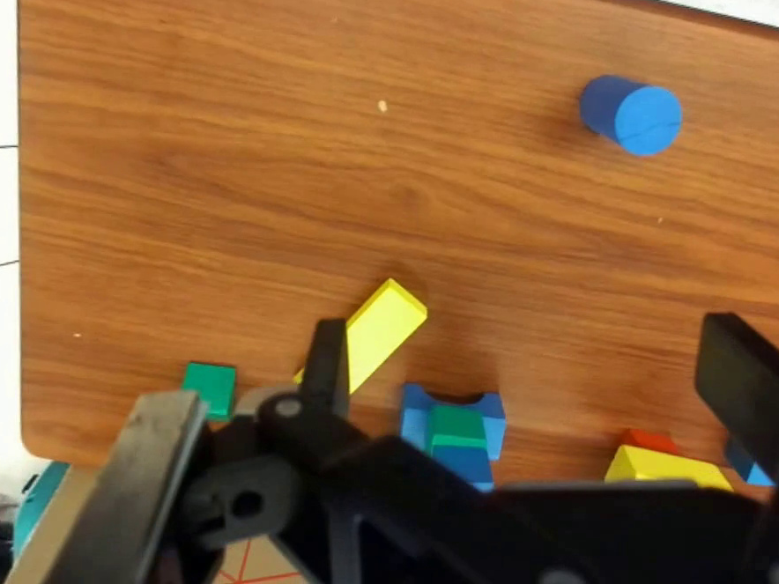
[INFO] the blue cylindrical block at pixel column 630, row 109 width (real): 2.8 cm.
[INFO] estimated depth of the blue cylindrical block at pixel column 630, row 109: 28.9 cm.
